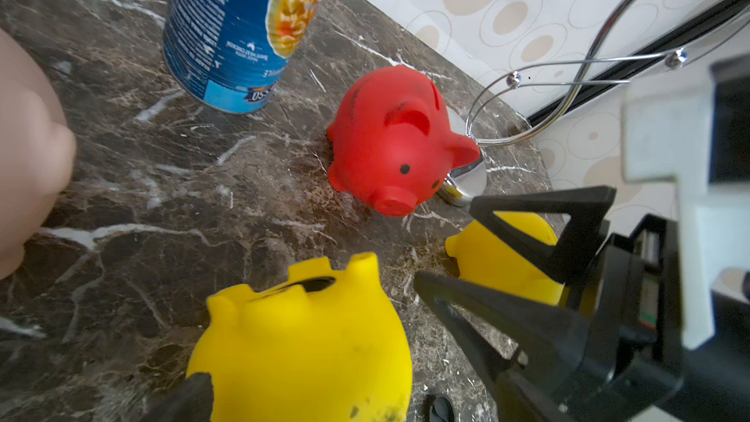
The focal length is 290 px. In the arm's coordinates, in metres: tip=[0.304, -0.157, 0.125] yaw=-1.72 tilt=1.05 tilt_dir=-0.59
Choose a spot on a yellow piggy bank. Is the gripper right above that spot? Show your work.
Yellow piggy bank: pixel (301, 370)
Where the gripper would land: (313, 385)
Error right in the picture ≈ -0.005 m
Error up in the picture ≈ 0.005 m
Picture right, in the arm's axes = (cos(yaw), sin(yaw)) = (cos(-1.72), sin(-1.72)) = (-0.149, -0.989)
Picture up, in the arm's axes = (-sin(yaw), cos(yaw)) = (0.989, -0.149)
Move = error right × picture right + error up × picture up = -0.005 × (-0.149, -0.989) + 0.005 × (0.989, -0.149) = (0.006, 0.004) m
Target = tip + move = (0.304, -0.157) + (0.006, 0.004) = (0.310, -0.153) m
Distance to move = √(0.006² + 0.004²) = 0.007 m
Lined up (within 0.02 m)? 0.007 < 0.02, so yes
